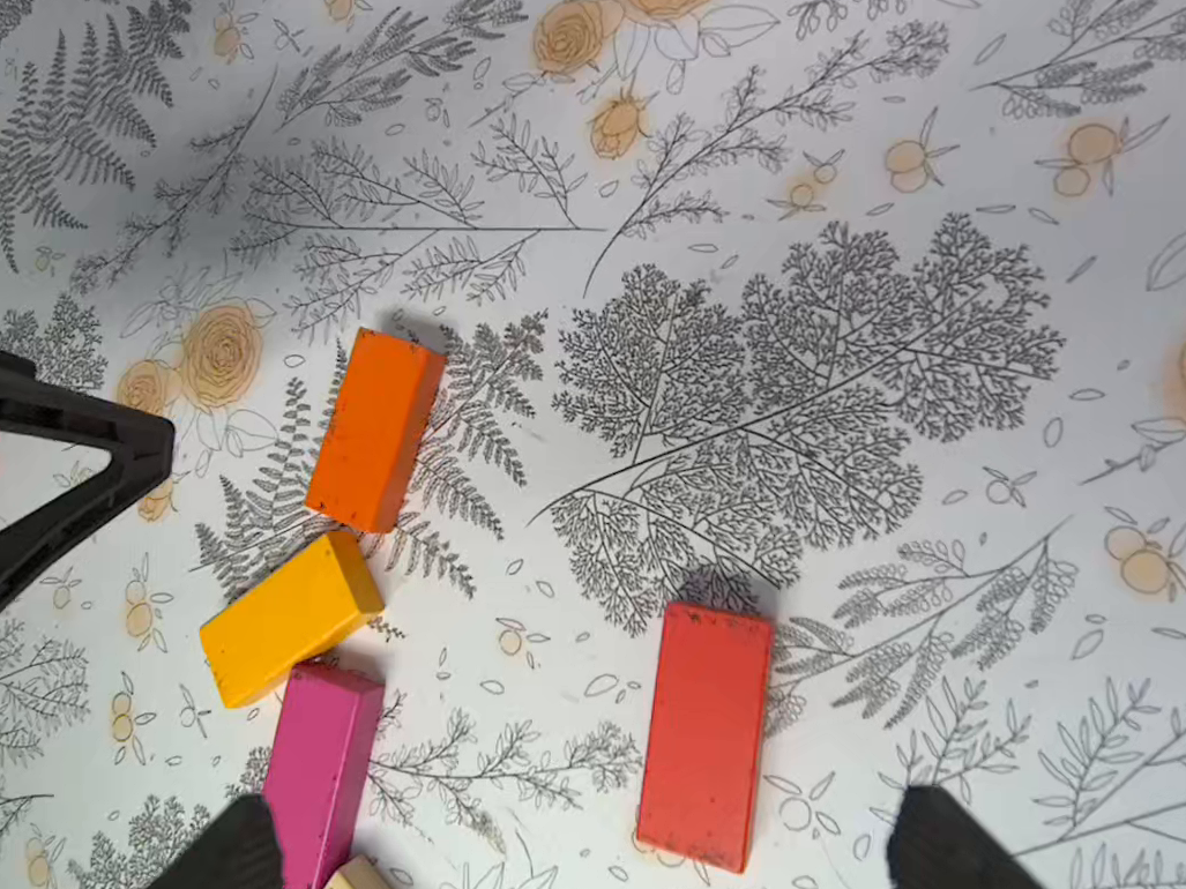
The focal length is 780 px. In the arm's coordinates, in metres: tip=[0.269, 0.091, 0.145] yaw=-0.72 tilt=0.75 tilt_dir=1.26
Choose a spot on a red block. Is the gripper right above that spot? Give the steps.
Red block: at (711, 672)
Where the gripper would land: (741, 694)
Error right in the picture ≈ -0.008 m
Error up in the picture ≈ 0.004 m
Picture right, in the arm's axes = (cos(yaw), sin(yaw)) = (cos(-0.72), sin(-0.72)) = (0.752, -0.659)
Picture up, in the arm's axes = (-sin(yaw), cos(yaw)) = (0.659, 0.752)
Move = error right × picture right + error up × picture up = -0.008 × (0.752, -0.659) + 0.004 × (0.659, 0.752) = (-0.003, 0.008) m
New position = tip + move = (0.269, 0.091) + (-0.003, 0.008) = (0.266, 0.099) m
Distance to move = √((-0.003)² + 0.008²) = 0.009 m
Lined up (within 0.02 m)? 0.009 < 0.02, so yes
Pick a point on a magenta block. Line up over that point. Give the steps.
Magenta block: at (334, 701)
Where the gripper would land: (741, 694)
Error right in the picture ≈ -0.129 m
Error up in the picture ≈ -0.009 m
Picture right, in the arm's axes = (cos(yaw), sin(yaw)) = (cos(-0.72), sin(-0.72)) = (0.752, -0.659)
Picture up, in the arm's axes = (-sin(yaw), cos(yaw)) = (0.659, 0.752)
Move = error right × picture right + error up × picture up = -0.129 × (0.752, -0.659) + (-0.009) × (0.659, 0.752) = (-0.103, 0.078) m
New position = tip + move = (0.269, 0.091) + (-0.103, 0.078) = (0.166, 0.169) m
Distance to move = √((-0.103)² + 0.078²) = 0.129 m
Lined up already (within 0.02 m)? 0.129 ≥ 0.02, so no
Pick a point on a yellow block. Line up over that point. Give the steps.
Yellow block: at (304, 610)
Where the gripper would land: (741, 694)
Error right in the picture ≈ -0.143 m
Error up in the picture ≈ 0.017 m
Picture right, in the arm's axes = (cos(yaw), sin(yaw)) = (cos(-0.72), sin(-0.72)) = (0.752, -0.659)
Picture up, in the arm's axes = (-sin(yaw), cos(yaw)) = (0.659, 0.752)
Move = error right × picture right + error up × picture up = -0.143 × (0.752, -0.659) + 0.017 × (0.659, 0.752) = (-0.096, 0.107) m
New position = tip + move = (0.269, 0.091) + (-0.096, 0.107) = (0.173, 0.198) m
Distance to move = √((-0.096)² + 0.107²) = 0.144 m
Lined up already (within 0.02 m)? 0.144 ≥ 0.02, so no
